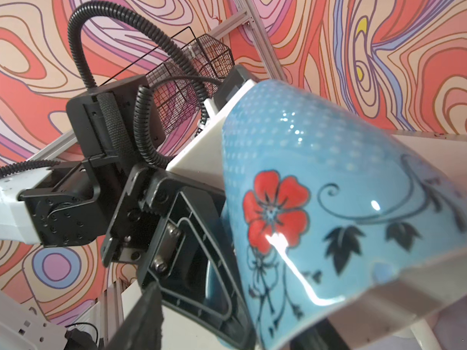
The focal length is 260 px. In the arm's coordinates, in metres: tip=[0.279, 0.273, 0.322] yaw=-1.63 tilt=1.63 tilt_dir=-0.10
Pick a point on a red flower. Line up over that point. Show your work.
Red flower: pixel (276, 215)
Where the gripper would land: (252, 344)
Offset right in the image: about 0.032 m
Offset up in the image: about -0.002 m
Image right, in the arm's axes = (cos(yaw), sin(yaw)) = (cos(-1.63), sin(-1.63)) = (-0.059, -0.998)
Image up, in the arm's axes = (-sin(yaw), cos(yaw)) = (0.998, -0.059)
Move = offset right * image right + offset up * image up = 0.032 * (-0.059, -0.998) + (-0.002) * (0.998, -0.059) = (-0.004, -0.032) m
New position = tip + move = (0.279, 0.273) + (-0.004, -0.032) = (0.275, 0.241) m
Distance to move = sqrt((-0.004)^2 + (-0.032)^2) = 0.032 m
Lined up already (within 0.02 m)? 0.032 >= 0.02, so no
